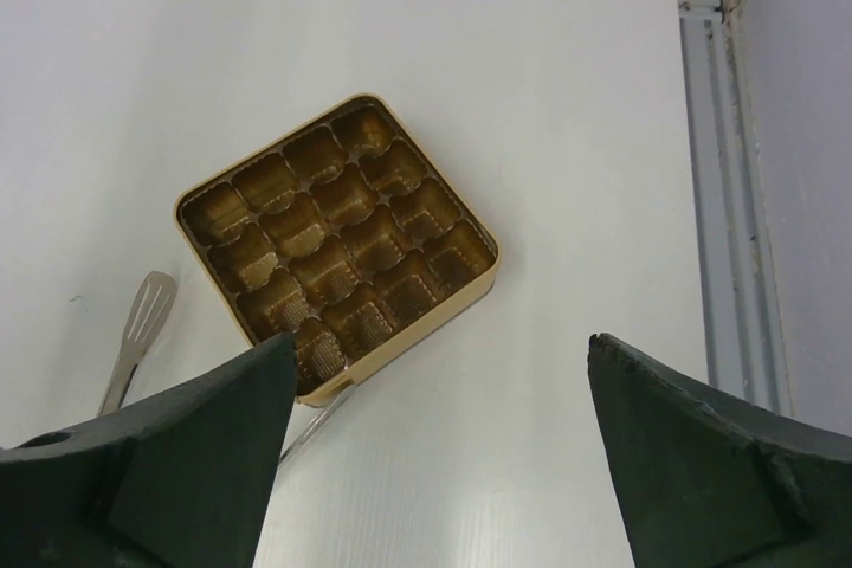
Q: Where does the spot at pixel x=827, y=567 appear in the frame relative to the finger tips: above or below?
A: below
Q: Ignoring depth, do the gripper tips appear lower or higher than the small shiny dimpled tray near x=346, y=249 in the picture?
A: lower
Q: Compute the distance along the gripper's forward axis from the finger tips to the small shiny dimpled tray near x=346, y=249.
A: 18.1cm
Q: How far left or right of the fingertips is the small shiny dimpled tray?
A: 7.3cm left
